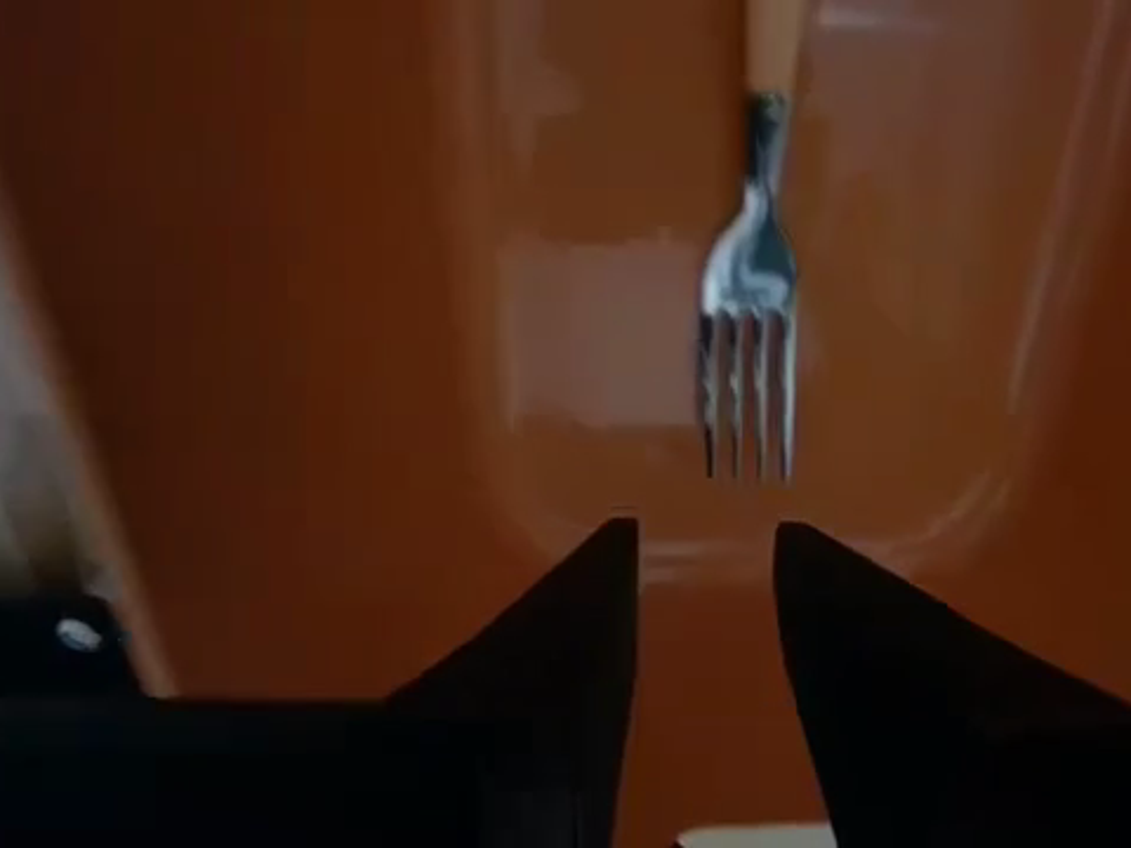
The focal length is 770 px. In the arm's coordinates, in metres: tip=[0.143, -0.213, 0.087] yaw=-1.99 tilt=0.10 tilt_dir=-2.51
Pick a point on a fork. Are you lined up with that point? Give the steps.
Fork: at (748, 302)
Going straight down, the gripper lands at: (657, 356)
Error right in the image ≈ 0.023 m
Error up in the image ≈ 0.015 m
Image right, in the arm's axes = (cos(yaw), sin(yaw)) = (cos(-1.99), sin(-1.99)) = (-0.407, -0.913)
Image up, in the arm's axes = (-sin(yaw), cos(yaw)) = (0.913, -0.407)
Move = error right * image right + error up * image up = 0.023 * (-0.407, -0.913) + 0.015 * (0.913, -0.407) = (0.004, -0.027) m
Target = tip + move = (0.143, -0.213) + (0.004, -0.027) = (0.147, -0.240) m
Distance to move = sqrt(0.004^2 + (-0.027)^2) = 0.027 m
Lined up (within 0.02 m)? 0.027 >= 0.02, so no
